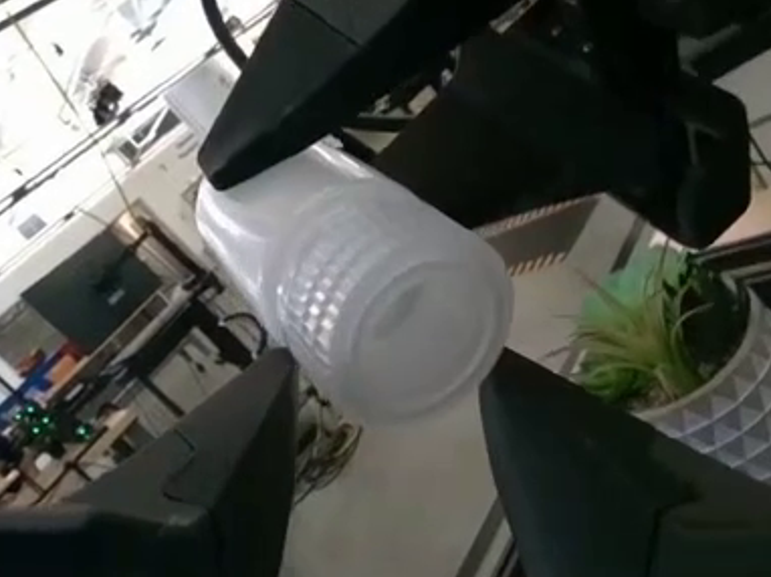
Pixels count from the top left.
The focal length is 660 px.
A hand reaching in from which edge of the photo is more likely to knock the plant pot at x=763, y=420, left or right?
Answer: right
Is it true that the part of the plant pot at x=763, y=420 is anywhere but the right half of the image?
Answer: no
